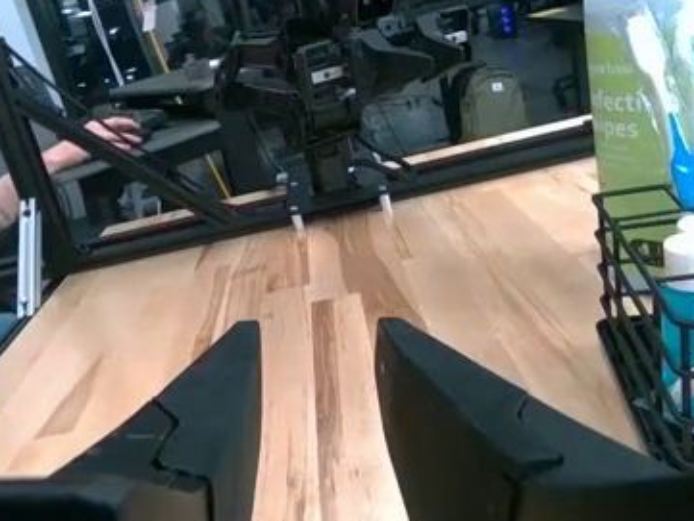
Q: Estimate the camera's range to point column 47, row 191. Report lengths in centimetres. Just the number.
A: 73
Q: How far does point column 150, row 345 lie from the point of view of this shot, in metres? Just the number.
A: 0.54
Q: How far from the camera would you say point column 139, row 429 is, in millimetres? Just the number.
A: 65
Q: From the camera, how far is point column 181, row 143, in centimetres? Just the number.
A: 121
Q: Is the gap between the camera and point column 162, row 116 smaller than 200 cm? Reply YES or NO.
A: YES
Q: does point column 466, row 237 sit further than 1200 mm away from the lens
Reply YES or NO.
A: NO
